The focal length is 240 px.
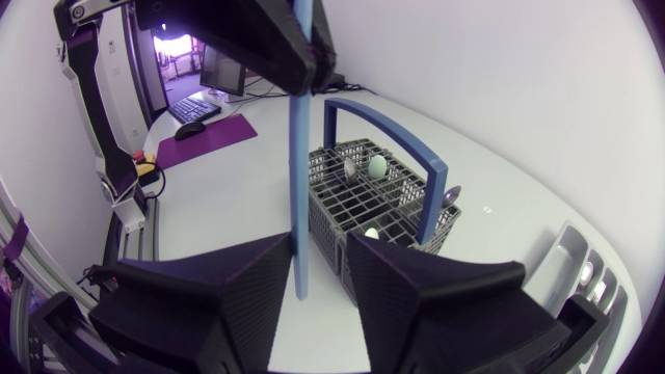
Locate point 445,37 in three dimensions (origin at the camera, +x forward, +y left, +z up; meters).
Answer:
(0.582, -0.387, 0.434)

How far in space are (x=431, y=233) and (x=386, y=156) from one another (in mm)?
167

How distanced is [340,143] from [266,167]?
0.241 m

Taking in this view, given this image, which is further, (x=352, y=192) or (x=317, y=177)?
(x=317, y=177)

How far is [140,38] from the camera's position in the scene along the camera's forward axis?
107.12 inches

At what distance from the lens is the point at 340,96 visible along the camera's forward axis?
38.63 inches

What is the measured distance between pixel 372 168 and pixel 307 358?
26.1 centimetres

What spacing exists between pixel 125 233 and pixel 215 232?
0.203 m

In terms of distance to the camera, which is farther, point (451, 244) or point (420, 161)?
point (451, 244)

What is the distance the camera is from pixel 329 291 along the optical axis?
1.003 feet

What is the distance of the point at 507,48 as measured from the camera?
16.44 inches

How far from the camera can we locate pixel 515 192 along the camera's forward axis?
0.433 m

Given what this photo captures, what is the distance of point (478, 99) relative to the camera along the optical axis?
0.579 metres

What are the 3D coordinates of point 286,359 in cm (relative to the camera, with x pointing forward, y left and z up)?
(22.4, 4.5, -22.9)

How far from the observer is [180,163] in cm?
60.8

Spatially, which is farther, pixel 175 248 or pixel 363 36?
pixel 363 36

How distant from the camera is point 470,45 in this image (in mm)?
520
